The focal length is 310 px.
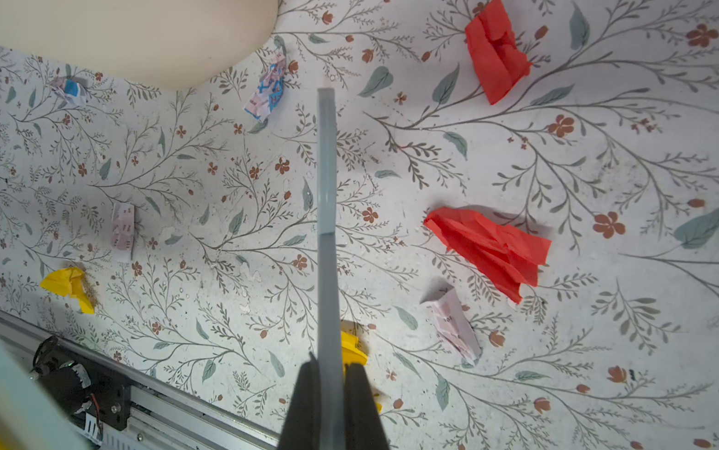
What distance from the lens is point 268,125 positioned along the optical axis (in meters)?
0.32

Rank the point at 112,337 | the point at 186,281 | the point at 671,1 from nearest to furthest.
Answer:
the point at 671,1
the point at 186,281
the point at 112,337

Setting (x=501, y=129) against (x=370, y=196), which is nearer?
(x=501, y=129)

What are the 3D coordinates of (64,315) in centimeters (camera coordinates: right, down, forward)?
(-46.0, 13.2, 45.0)

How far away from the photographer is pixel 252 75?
0.32m

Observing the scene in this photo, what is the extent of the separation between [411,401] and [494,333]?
99mm

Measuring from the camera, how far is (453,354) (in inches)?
11.23

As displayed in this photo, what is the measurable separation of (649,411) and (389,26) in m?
0.34

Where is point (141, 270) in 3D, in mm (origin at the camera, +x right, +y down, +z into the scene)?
(-290, 56, 391)

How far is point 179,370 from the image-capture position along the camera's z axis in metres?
0.39

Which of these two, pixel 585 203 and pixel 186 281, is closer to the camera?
pixel 585 203

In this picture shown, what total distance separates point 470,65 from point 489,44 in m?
0.03

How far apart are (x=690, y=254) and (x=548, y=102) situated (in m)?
0.14

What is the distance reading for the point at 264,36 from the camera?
0.975ft

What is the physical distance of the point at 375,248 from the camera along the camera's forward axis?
296 mm

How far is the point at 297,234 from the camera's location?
1.043 feet

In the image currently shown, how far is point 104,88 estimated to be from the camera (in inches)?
15.00

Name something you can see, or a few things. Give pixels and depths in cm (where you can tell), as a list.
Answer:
- brush [327,177]
- desk [612,152]: 23.8 cm
